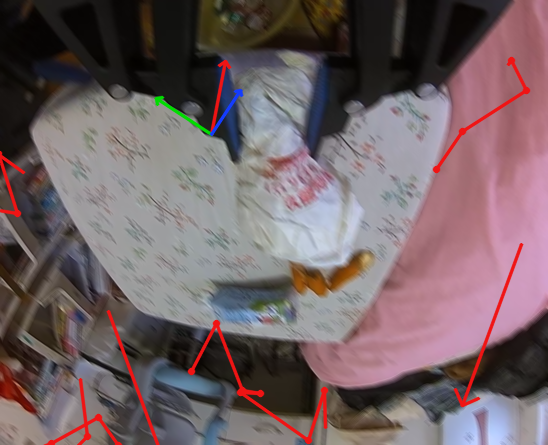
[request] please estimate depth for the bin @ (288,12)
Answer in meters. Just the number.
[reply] 0.231
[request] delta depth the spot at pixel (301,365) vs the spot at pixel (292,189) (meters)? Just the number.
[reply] 1.297
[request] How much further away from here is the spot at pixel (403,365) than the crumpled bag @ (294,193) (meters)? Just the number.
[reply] 0.329
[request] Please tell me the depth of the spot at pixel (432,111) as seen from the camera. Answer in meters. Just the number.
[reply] 0.150
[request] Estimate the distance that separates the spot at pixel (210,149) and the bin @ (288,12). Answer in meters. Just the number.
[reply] 0.226
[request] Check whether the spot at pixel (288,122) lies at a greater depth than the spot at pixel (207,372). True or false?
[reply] False
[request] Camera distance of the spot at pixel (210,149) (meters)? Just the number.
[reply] 0.208
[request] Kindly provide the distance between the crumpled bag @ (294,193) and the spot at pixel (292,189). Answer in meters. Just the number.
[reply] 0.002
